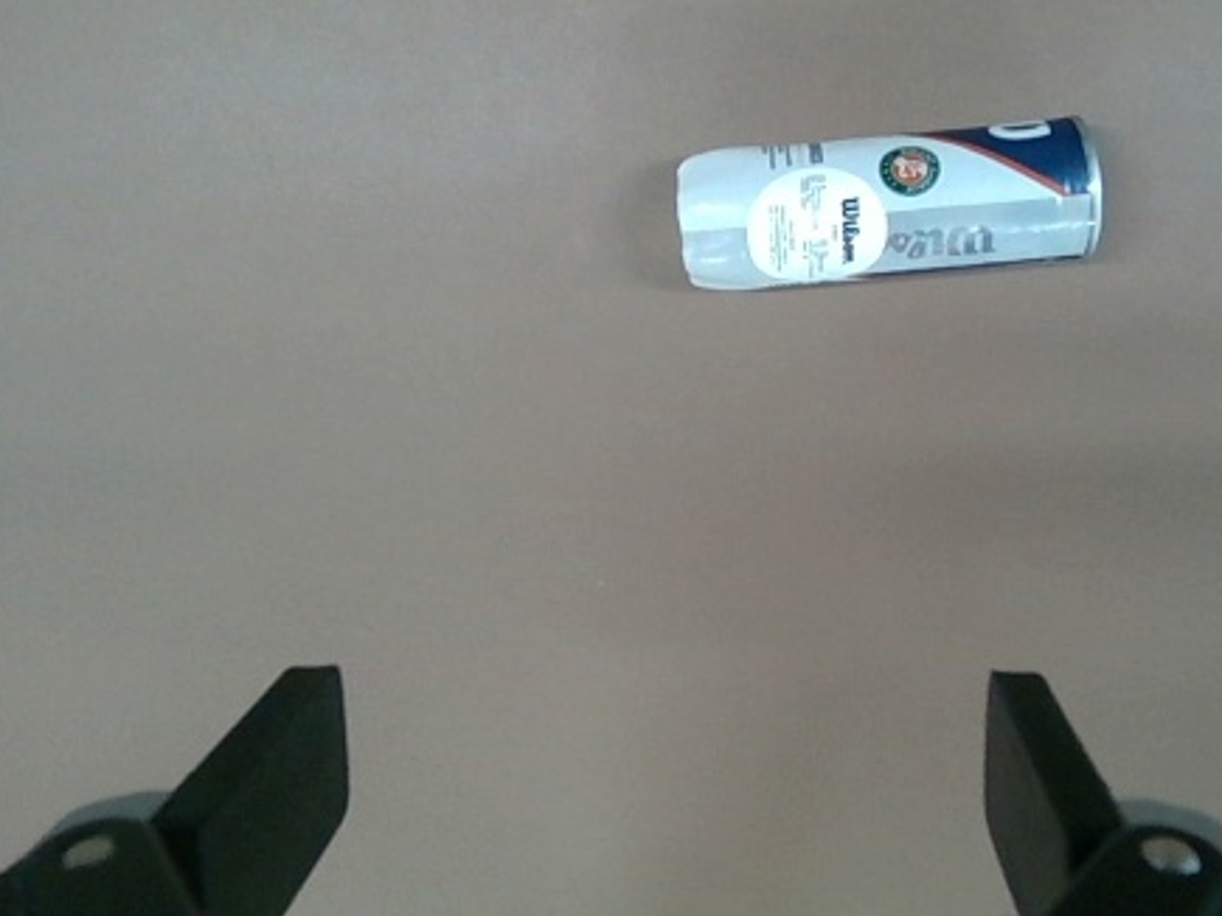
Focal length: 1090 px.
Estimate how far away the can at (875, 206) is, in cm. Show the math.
Physical size ≈ 20.9 cm
Edges: (681, 224), (1098, 186)
Size in the image = √((1098 - 681)² + (224 - 186)²) = 419 px
Distance from the camera = focal length × physical size / size in the image = 1090 × 20.9 / 419 = 54.4 cm
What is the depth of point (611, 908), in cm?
67.6
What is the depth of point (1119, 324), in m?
0.622
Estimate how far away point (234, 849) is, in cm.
14.9
